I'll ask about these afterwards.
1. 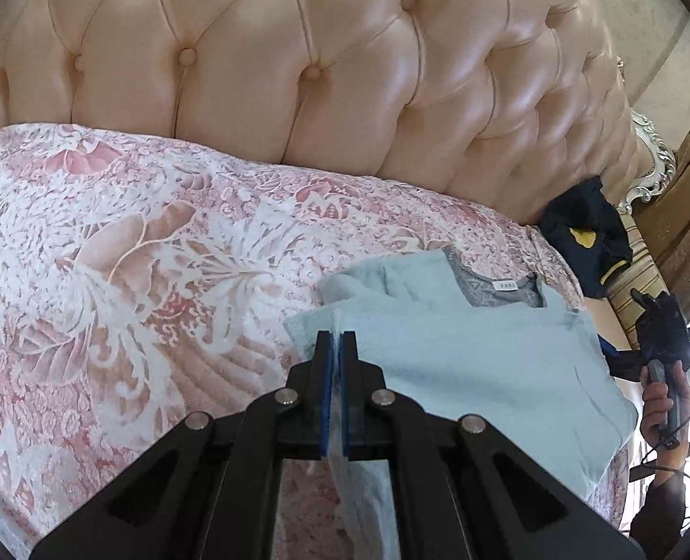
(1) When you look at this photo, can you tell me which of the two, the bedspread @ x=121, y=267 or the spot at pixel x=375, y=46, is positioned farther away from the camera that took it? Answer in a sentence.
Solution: In terms of distance to the camera, between the bedspread @ x=121, y=267 and the spot at pixel x=375, y=46 the larger belongs to the spot at pixel x=375, y=46.
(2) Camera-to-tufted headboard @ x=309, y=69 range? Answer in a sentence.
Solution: The distance between the lens and the tufted headboard @ x=309, y=69 is 229 millimetres.
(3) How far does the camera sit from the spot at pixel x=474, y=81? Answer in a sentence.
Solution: Along the camera's viewing axis, the spot at pixel x=474, y=81 is 271 millimetres out.
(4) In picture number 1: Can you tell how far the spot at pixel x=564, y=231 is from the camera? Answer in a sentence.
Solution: From the lens, the spot at pixel x=564, y=231 is about 529 millimetres away.
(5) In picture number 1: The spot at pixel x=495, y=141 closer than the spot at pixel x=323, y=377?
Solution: No.
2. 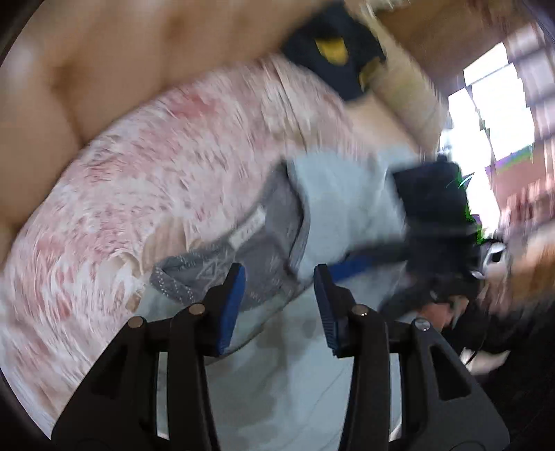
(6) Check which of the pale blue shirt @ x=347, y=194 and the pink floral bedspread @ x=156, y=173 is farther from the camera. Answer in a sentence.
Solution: Between the pale blue shirt @ x=347, y=194 and the pink floral bedspread @ x=156, y=173, the greater distance from the camera belongs to the pale blue shirt.
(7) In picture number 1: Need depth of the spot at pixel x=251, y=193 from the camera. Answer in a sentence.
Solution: The spot at pixel x=251, y=193 is at a depth of 231 millimetres.
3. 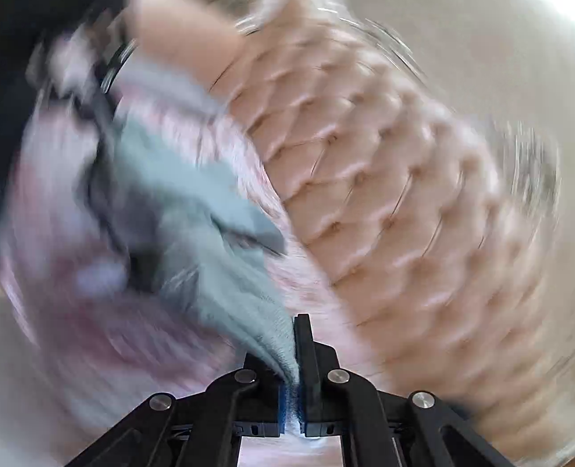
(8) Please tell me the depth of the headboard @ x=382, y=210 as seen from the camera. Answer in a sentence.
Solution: Seen from the camera, the headboard @ x=382, y=210 lies at a depth of 679 millimetres.
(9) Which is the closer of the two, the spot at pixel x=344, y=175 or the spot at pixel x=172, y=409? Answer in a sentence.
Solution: Measured from the camera, the closer of the spot at pixel x=344, y=175 and the spot at pixel x=172, y=409 is the spot at pixel x=172, y=409.
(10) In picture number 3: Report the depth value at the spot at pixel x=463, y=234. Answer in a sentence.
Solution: Measured from the camera, the spot at pixel x=463, y=234 is 613 millimetres away.
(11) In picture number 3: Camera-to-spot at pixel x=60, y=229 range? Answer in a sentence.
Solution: The z-distance from the camera to the spot at pixel x=60, y=229 is 220 millimetres.
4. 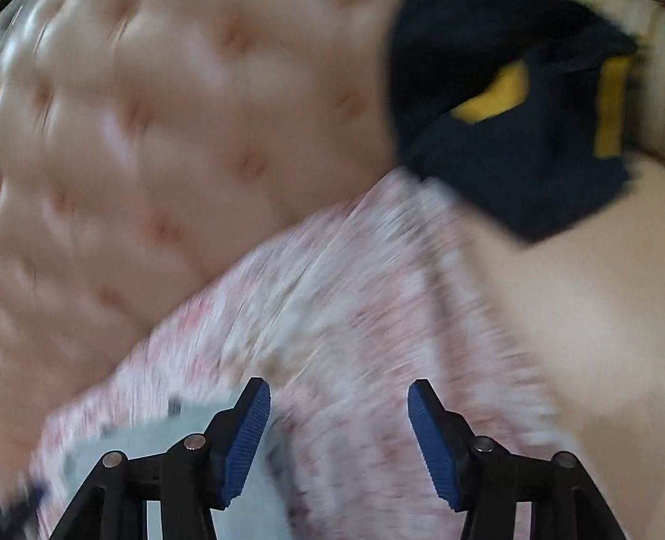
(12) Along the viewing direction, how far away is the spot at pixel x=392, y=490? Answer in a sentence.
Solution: From the viewpoint of this photo, the spot at pixel x=392, y=490 is 129 millimetres away.
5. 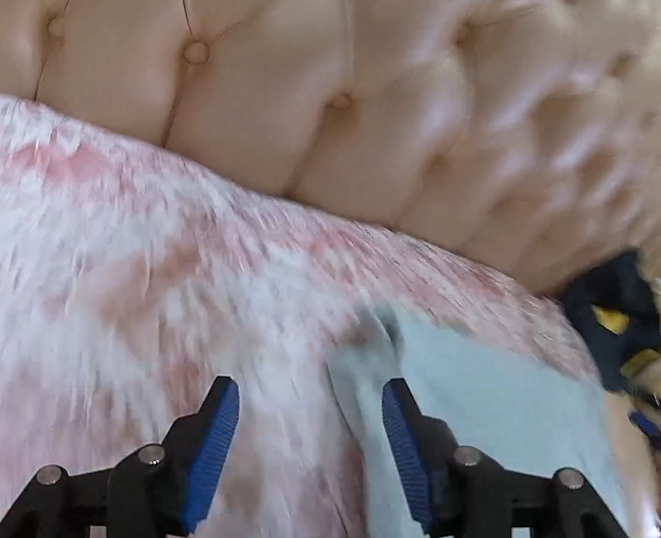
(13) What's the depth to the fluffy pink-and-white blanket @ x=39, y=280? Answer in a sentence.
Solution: The z-distance from the camera to the fluffy pink-and-white blanket @ x=39, y=280 is 147 millimetres.
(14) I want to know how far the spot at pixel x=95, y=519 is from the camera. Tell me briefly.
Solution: The depth of the spot at pixel x=95, y=519 is 58 millimetres.
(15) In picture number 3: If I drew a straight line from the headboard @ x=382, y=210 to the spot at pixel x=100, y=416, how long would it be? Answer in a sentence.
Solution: The Euclidean distance from the headboard @ x=382, y=210 to the spot at pixel x=100, y=416 measures 697 millimetres.
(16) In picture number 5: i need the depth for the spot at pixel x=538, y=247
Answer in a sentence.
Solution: Looking through the camera, the spot at pixel x=538, y=247 is about 529 millimetres away.
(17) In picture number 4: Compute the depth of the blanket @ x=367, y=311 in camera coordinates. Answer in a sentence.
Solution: As far as I can tell, the blanket @ x=367, y=311 is 220 millimetres from the camera.
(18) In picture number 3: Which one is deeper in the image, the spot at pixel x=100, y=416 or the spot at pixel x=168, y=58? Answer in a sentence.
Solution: Comparing the spot at pixel x=168, y=58 with the spot at pixel x=100, y=416, the object at greater depth is the spot at pixel x=168, y=58.
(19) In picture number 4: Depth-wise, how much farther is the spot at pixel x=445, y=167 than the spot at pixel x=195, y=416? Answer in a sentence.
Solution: Seen from the camera, the spot at pixel x=445, y=167 lies further off than the spot at pixel x=195, y=416 by about 36 millimetres.
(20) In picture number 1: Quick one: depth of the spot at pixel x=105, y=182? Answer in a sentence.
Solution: The z-distance from the camera to the spot at pixel x=105, y=182 is 161 millimetres.
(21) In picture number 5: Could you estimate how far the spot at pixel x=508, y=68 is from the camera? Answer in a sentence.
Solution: From the lens, the spot at pixel x=508, y=68 is about 290 millimetres away.
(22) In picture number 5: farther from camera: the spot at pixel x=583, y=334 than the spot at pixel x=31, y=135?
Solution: Yes.
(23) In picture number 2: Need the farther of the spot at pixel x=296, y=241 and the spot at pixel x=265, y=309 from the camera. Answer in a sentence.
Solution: Between the spot at pixel x=296, y=241 and the spot at pixel x=265, y=309, the object deeper in the scene is the spot at pixel x=296, y=241.
